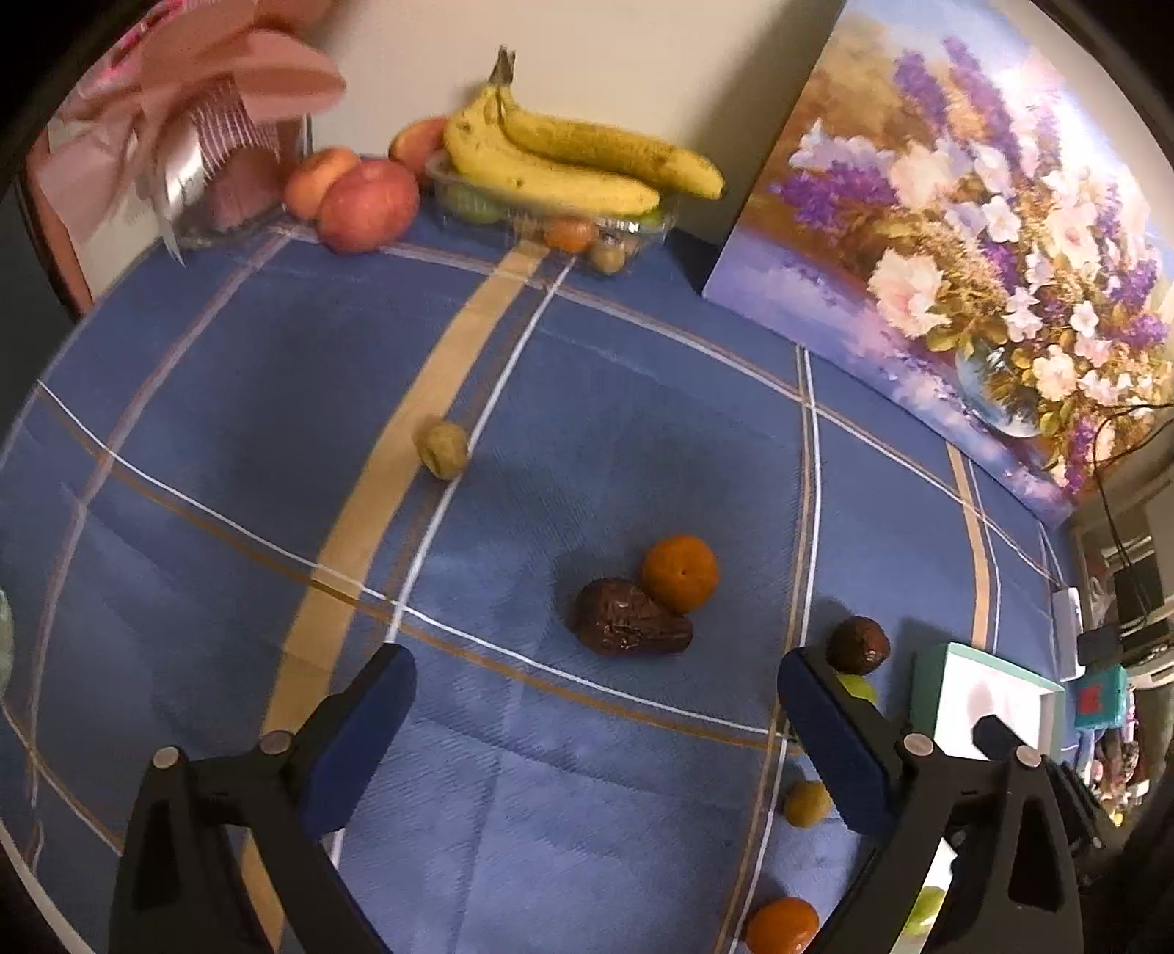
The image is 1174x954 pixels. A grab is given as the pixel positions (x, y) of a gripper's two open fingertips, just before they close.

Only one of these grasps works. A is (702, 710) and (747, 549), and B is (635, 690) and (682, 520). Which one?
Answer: B

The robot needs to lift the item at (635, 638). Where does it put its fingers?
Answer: [[558, 585], [708, 632]]

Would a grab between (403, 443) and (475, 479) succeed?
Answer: Yes

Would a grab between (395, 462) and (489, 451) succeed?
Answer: Yes

